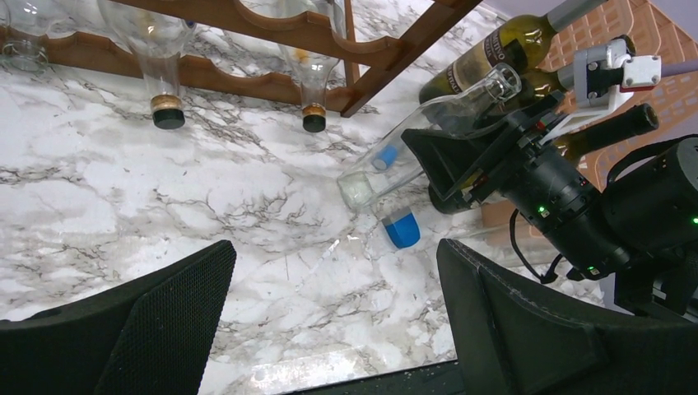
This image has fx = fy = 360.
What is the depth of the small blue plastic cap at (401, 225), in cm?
50.0
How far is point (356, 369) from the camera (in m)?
0.440
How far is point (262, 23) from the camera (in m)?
0.336
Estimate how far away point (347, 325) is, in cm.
44.8
